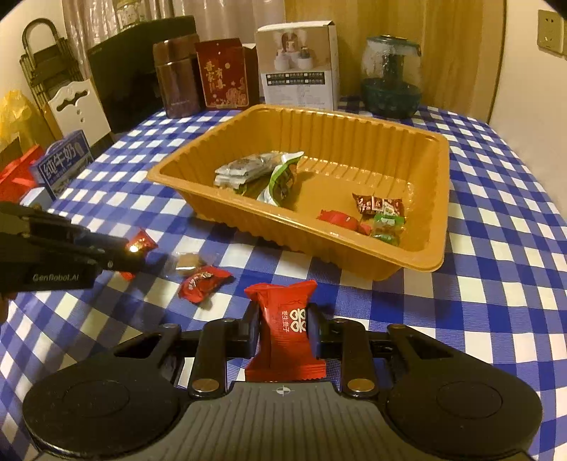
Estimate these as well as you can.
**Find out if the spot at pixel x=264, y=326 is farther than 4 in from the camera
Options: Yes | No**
Yes

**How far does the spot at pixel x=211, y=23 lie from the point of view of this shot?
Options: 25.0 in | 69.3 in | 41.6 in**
41.6 in

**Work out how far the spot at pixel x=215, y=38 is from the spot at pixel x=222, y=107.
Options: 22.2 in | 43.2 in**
43.2 in

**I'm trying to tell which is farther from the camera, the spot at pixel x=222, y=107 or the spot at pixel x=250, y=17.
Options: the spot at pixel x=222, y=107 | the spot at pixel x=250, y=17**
the spot at pixel x=250, y=17

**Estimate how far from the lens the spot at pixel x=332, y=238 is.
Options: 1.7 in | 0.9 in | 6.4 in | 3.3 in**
6.4 in

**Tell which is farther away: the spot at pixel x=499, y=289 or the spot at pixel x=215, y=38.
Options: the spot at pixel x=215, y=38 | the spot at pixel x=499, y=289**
the spot at pixel x=215, y=38

